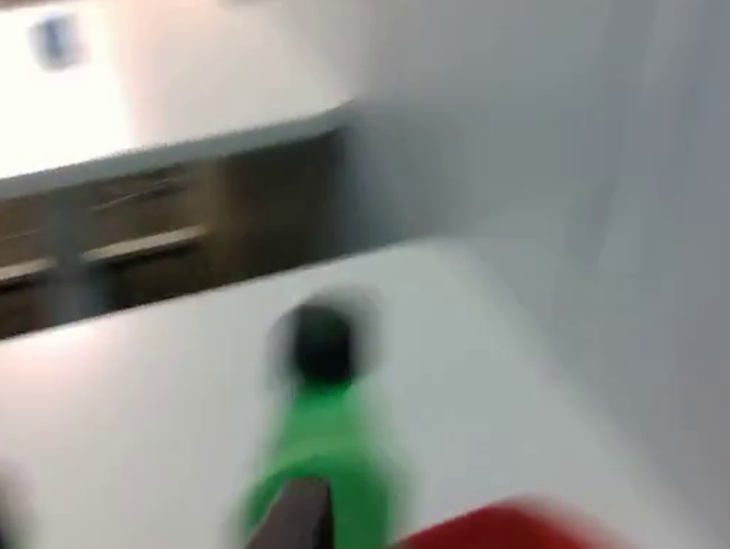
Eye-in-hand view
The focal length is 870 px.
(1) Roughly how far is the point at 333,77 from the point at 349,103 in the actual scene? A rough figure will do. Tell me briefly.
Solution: It comes to 72 millimetres.
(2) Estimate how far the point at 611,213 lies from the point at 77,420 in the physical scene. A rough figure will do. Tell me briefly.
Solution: I get 392 millimetres.
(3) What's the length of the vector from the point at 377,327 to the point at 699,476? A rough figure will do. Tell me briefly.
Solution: I get 289 millimetres.
